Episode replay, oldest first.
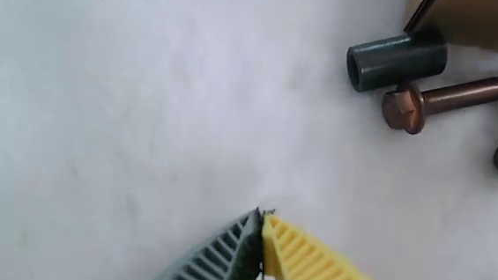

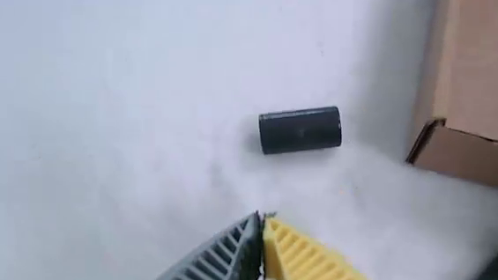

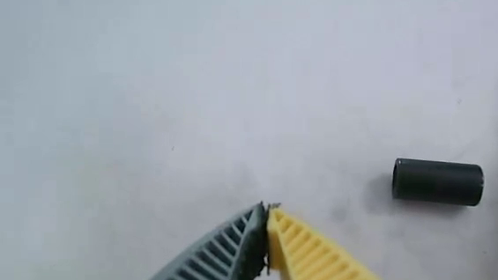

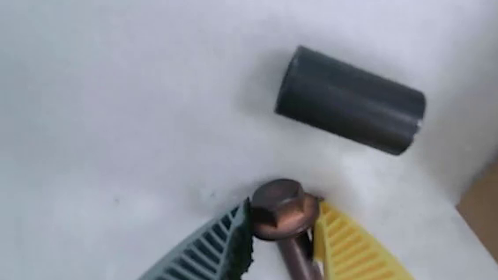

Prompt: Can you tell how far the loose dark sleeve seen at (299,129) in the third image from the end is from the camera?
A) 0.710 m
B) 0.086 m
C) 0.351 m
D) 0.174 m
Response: D

